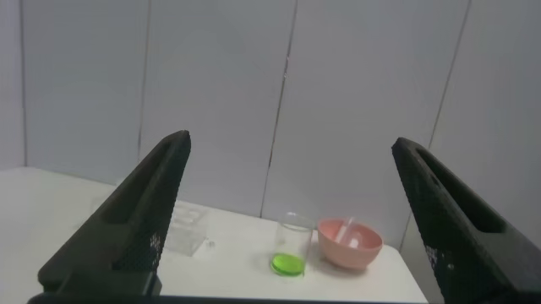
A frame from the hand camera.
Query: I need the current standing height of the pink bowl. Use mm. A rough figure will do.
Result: Roughly 70 mm.
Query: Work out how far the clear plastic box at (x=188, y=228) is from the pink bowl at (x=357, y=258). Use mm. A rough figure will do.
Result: Roughly 358 mm.
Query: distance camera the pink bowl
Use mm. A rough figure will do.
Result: Roughly 572 mm.
